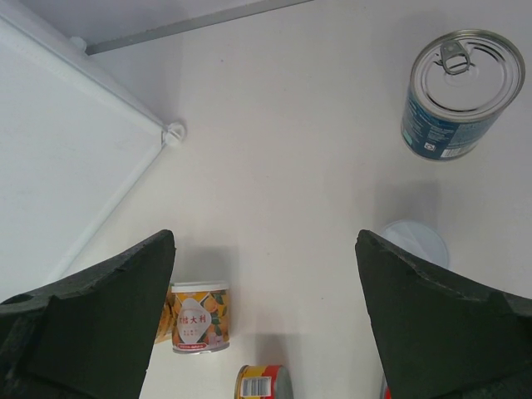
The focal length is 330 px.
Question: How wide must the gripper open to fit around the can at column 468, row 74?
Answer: 3.4 in

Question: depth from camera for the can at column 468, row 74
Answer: 10.9 in

